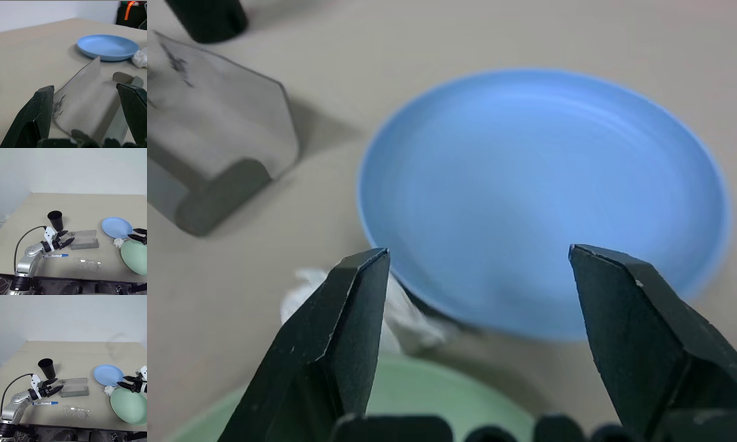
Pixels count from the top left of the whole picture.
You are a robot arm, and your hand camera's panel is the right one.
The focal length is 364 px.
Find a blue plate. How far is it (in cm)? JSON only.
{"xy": [544, 194], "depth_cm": 21.9}
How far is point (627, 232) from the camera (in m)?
0.20
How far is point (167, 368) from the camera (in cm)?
16.7
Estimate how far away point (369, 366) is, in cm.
8.1
